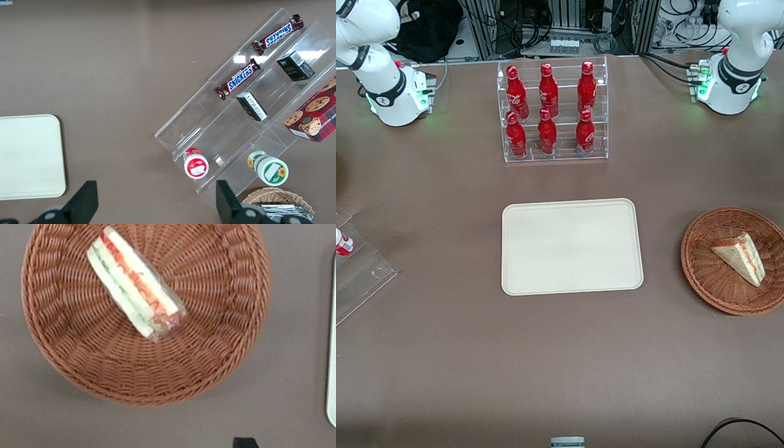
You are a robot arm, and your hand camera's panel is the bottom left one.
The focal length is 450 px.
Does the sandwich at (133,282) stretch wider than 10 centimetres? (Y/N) N
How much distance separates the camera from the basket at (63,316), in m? 0.583
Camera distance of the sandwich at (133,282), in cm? 49.0
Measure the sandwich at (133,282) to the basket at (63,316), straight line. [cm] 13.6
